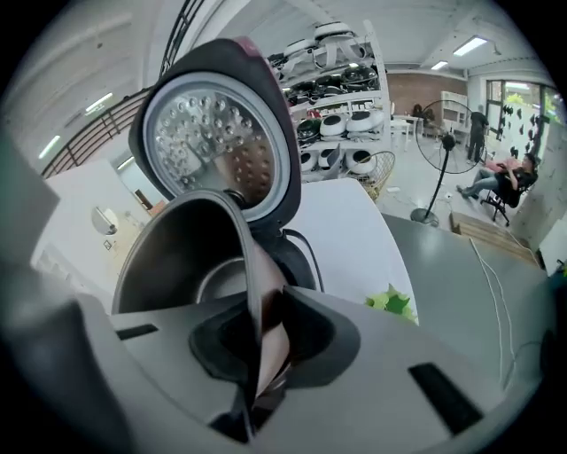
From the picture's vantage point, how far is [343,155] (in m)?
1.352

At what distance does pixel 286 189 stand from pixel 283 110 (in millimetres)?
93

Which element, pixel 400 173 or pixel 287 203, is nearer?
pixel 287 203

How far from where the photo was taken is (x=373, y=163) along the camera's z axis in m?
1.082

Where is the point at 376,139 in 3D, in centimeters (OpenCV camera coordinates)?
(83.1, -73.0, 92.9)

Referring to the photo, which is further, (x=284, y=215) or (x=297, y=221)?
(x=297, y=221)

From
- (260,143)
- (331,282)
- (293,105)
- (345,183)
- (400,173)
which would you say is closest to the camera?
(260,143)

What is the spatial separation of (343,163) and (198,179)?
157.9 cm

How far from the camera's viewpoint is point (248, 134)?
0.134m

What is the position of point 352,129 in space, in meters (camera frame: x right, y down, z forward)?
(0.625, -0.840, 0.986)

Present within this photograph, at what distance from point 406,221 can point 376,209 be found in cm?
105.9

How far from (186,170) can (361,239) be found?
1.551 feet

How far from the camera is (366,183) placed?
114.8 centimetres

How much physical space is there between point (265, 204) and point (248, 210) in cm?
3.8

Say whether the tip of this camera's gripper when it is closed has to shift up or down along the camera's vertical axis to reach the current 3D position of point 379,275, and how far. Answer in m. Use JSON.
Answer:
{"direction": "down", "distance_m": 0.085}

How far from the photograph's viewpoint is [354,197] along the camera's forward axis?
1.746 ft

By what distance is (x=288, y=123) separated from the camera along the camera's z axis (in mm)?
114

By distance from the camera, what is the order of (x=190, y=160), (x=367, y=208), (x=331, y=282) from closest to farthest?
(x=190, y=160) → (x=331, y=282) → (x=367, y=208)

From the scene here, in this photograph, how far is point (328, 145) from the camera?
4.079ft

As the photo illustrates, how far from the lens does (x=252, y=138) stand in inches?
5.40

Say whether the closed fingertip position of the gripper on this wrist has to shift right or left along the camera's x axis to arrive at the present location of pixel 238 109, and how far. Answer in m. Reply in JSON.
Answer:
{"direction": "left", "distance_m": 0.039}

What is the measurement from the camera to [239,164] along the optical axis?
0.167 metres

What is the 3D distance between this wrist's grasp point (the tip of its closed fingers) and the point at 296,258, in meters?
0.099

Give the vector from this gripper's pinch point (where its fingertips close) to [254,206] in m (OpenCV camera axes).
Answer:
(-0.039, -0.080, 0.110)

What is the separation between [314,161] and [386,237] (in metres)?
1.442

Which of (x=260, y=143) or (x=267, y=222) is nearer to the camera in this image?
(x=260, y=143)

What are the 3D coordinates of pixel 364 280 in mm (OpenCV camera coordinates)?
(211, 150, 299)
